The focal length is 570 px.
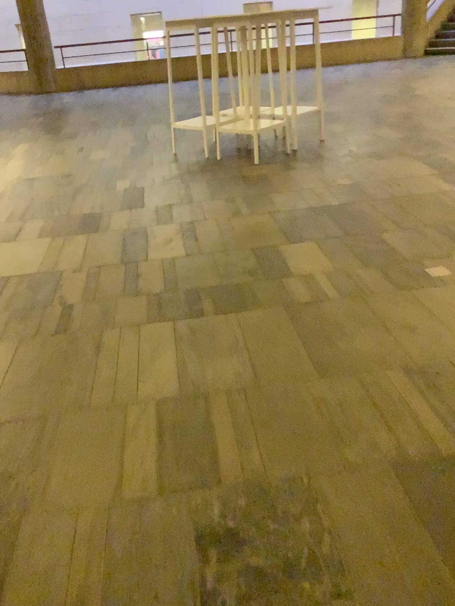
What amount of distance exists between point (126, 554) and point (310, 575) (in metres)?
0.45

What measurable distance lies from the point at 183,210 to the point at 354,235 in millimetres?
1255

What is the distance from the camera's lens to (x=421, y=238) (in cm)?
321

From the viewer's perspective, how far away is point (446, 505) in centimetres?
149

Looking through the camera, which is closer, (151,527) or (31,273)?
(151,527)

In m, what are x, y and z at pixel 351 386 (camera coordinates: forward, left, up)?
(1.99, -0.43, -0.29)

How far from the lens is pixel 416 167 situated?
178 inches

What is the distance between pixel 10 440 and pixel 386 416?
122 centimetres

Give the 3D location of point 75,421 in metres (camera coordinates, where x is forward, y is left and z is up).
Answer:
(1.93, 0.51, -0.40)

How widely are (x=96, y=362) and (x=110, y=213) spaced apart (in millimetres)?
2021

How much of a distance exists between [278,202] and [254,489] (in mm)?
2723

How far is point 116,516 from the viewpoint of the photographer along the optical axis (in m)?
1.54

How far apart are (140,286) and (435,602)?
6.61 feet

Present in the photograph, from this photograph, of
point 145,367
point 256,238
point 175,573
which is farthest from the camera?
point 256,238

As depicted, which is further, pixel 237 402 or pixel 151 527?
pixel 237 402

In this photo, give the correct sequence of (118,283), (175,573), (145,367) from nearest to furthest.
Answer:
(175,573) → (145,367) → (118,283)

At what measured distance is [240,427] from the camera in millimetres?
1838

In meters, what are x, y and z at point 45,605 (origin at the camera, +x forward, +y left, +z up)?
(1.31, 0.42, -0.69)

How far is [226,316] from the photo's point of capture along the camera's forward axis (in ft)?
8.32

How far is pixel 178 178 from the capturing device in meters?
4.80

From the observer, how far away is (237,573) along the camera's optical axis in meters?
1.35

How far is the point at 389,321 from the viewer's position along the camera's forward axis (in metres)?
2.38

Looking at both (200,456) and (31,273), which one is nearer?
(200,456)
